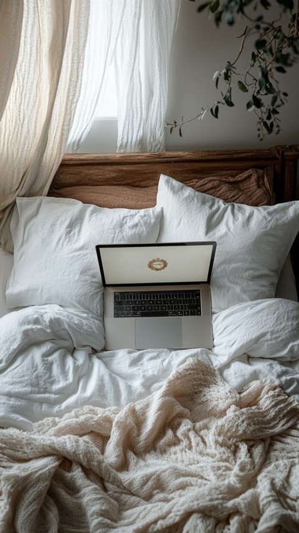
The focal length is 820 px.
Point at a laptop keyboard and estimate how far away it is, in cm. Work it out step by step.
Position in the image: (157, 303)
Edges: (114, 305), (200, 302)
Apparent size = sqrt((200 - 114)^2 + (305 - 302)^2) = 86 px
Physical size ≈ 27.2 cm
Distance from the camera = focal length * physical size / apparent size = 820 * 27.2 / 86 = 259.3 cm
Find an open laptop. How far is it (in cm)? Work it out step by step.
Position in the image: (157, 294)
Edges: (104, 289), (209, 300)
Apparent size = sqrt((209 - 104)^2 + (300 - 289)^2) = 106 px
Physical size ≈ 33.1 cm
Distance from the camera = focal length * physical size / apparent size = 820 * 33.1 / 106 = 256.1 cm
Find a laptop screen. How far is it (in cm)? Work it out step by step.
Position in the image: (156, 263)
Edges: (99, 265), (212, 262)
Apparent size = sqrt((212 - 99)^2 + (265 - 262)^2) = 113 px
Physical size ≈ 35.2 cm
Distance from the camera = focal length * physical size / apparent size = 820 * 35.2 / 113 = 255.4 cm
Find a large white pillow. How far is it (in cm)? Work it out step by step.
Position in the image: (68, 250)
Edges: (7, 283), (159, 208)
Apparent size = sqrt((159 - 7)^2 + (283 - 208)^2) = 169 px
Physical size ≈ 55.6 cm
Distance from the camera = focal length * physical size / apparent size = 820 * 55.6 / 169 = 269.8 cm
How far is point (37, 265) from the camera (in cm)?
265.9
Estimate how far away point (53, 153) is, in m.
2.877
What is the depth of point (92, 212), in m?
2.780
